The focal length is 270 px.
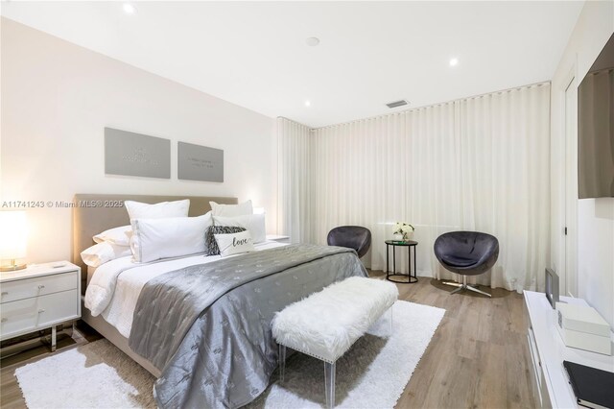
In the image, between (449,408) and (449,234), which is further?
(449,234)

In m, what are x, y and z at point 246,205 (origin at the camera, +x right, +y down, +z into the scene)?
(-0.85, 0.02, 3.73)

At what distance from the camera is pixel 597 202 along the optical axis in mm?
1761

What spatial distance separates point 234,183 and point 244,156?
0.48 m

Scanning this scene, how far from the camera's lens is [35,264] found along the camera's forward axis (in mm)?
2346

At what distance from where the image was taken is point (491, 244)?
342 cm

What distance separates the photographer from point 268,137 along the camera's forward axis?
185 inches

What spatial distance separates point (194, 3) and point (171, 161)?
71.9 inches

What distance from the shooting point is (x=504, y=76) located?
3.21m

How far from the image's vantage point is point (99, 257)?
2.34 m

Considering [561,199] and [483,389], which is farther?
[561,199]

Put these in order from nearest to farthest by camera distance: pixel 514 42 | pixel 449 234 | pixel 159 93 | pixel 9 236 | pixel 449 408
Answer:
1. pixel 449 408
2. pixel 9 236
3. pixel 514 42
4. pixel 159 93
5. pixel 449 234

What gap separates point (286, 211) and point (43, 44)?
3.51 m

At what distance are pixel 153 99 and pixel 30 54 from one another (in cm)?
101

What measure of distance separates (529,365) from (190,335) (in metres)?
2.32

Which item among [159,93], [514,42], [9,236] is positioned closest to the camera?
[9,236]

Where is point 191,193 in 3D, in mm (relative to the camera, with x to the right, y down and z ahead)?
(-1529, -146, 3545)

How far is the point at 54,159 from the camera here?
2.46 meters

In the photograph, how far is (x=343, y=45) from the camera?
258cm

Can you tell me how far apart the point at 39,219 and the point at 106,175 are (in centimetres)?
66

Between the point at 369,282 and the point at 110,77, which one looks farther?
the point at 110,77

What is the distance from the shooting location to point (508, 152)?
363 centimetres

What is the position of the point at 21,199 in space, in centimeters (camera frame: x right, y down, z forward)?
(-243, -4, 228)
